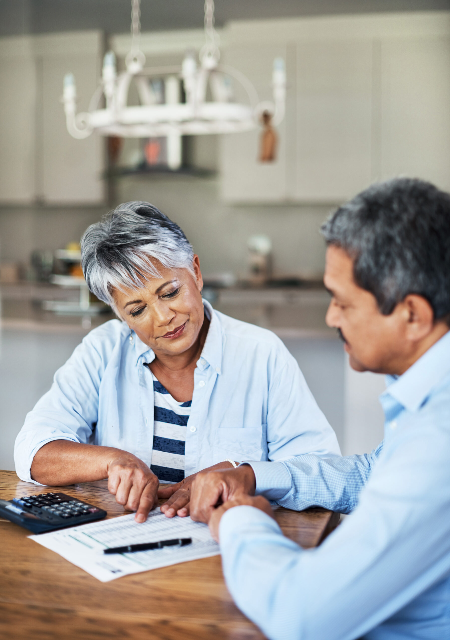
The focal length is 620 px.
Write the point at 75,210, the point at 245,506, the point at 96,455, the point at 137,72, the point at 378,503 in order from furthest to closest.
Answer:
the point at 75,210
the point at 137,72
the point at 96,455
the point at 245,506
the point at 378,503

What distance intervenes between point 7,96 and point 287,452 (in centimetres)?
603

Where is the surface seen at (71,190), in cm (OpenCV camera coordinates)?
(-158, -133, 633)

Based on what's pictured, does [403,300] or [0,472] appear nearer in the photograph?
[403,300]

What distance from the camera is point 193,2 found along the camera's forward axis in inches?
209

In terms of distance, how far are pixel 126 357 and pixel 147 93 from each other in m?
2.94

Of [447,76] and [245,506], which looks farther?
[447,76]

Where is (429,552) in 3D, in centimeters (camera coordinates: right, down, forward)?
(24, 28, 73)

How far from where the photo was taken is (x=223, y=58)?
6.04 metres

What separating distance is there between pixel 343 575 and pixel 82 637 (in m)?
0.35

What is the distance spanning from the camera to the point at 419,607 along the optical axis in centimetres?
83

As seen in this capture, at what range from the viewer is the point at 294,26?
18.8 ft

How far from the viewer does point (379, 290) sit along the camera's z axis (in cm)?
83

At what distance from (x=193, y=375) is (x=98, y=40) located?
5417 mm

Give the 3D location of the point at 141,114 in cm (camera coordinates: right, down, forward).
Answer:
(-48, -119, 358)

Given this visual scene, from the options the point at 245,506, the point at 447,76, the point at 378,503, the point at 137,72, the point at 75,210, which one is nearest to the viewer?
the point at 378,503

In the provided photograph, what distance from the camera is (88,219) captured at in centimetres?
666

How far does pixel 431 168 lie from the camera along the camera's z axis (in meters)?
5.73

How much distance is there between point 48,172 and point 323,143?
280cm

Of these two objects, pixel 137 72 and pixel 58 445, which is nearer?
pixel 58 445

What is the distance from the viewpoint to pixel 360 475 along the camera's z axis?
1.25 m

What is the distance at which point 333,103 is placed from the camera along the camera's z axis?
5770 millimetres

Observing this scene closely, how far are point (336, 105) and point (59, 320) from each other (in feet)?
11.1
